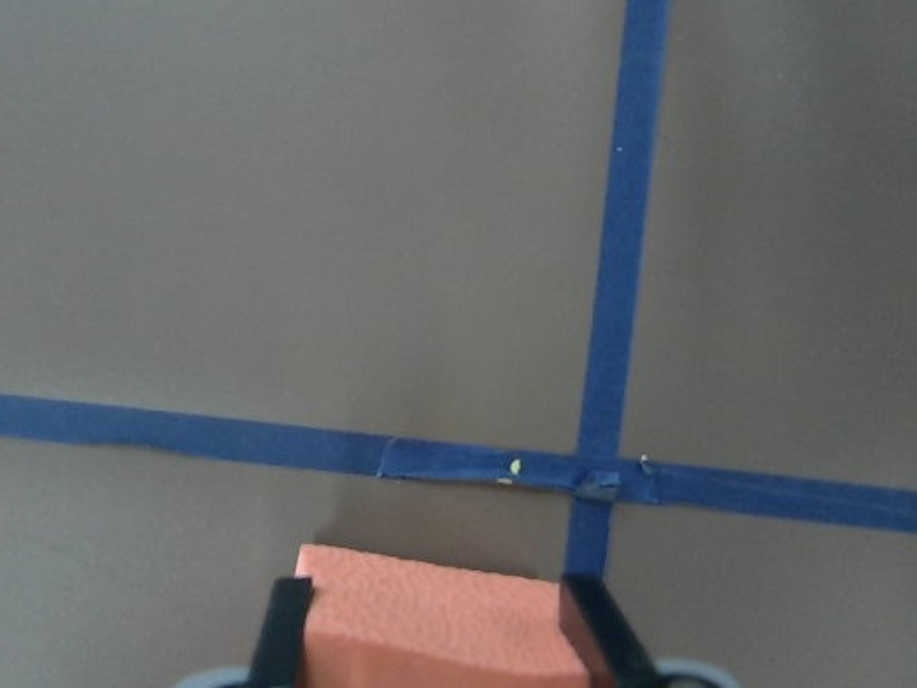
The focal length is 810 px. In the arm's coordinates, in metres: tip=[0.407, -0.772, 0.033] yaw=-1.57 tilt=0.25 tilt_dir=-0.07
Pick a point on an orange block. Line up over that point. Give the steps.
Orange block: pixel (440, 632)
Spot straight below the gripper: (435, 622)
Gap right in the picture: about 0.000 m
Gap up in the picture: about 0.000 m
Picture right, in the arm's axes = (cos(yaw), sin(yaw)) = (cos(-1.57), sin(-1.57)) = (0.001, -1.000)
Picture up, in the arm's axes = (-sin(yaw), cos(yaw)) = (1.000, 0.001)
Move = gap right * picture right + gap up * picture up = 0.000 * (0.001, -1.000) + 0.000 * (1.000, 0.001) = (0.000, 0.000) m
Target = tip + move = (0.407, -0.772) + (0.000, 0.000) = (0.407, -0.772) m
Distance to move = sqrt(0.000^2 + 0.000^2) = 0.000 m
Lined up before the move (within 0.02 m)? 0.000 < 0.02, so yes
